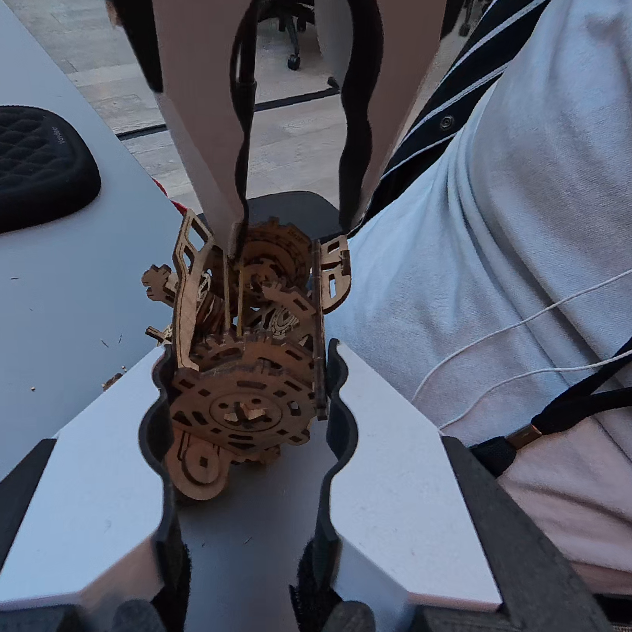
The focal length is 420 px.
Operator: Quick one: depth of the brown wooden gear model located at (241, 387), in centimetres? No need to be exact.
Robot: 12
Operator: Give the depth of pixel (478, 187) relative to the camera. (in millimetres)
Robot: 277
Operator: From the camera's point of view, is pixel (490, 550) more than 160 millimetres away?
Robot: no
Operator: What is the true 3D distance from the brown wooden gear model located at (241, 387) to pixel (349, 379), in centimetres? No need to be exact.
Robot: 3
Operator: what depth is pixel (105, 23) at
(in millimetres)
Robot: 2627
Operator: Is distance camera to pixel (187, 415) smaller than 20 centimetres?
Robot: yes
